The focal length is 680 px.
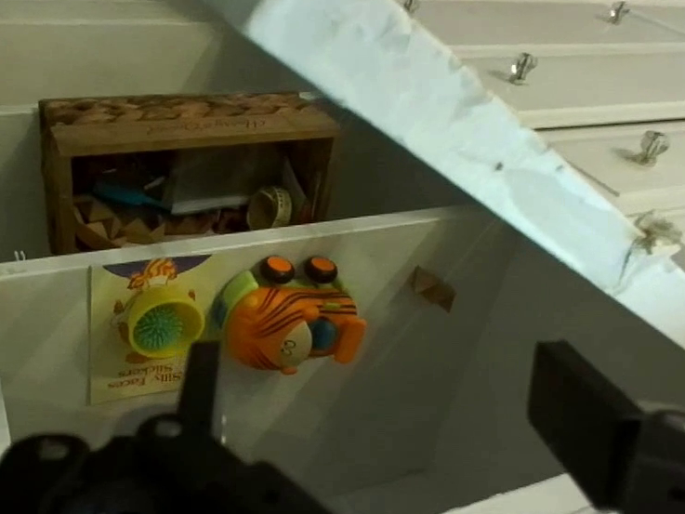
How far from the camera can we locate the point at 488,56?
36.01 inches

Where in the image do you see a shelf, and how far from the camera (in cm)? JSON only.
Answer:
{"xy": [376, 401], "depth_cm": 73.6}

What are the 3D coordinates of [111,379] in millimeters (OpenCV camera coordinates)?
(-189, 101, 538)

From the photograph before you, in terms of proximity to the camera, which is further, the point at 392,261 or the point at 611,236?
the point at 392,261

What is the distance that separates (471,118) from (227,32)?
86.9cm

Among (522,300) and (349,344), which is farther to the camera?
(522,300)

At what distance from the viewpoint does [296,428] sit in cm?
69.5

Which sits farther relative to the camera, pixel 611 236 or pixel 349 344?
pixel 349 344

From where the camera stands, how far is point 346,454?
767 millimetres

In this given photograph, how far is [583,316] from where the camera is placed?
646 millimetres

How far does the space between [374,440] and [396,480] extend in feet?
0.331

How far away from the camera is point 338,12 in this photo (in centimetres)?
15.8

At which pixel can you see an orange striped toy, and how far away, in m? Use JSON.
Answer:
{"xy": [274, 322], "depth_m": 0.526}

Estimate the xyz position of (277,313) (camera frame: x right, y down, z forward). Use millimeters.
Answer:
(-51, 44, 526)

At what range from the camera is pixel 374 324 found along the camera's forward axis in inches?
26.03

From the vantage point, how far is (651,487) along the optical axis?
0.328 ft

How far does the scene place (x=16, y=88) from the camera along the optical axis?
34.68 inches

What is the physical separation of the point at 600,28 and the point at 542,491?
954 mm

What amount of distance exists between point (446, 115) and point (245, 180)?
62.1 centimetres
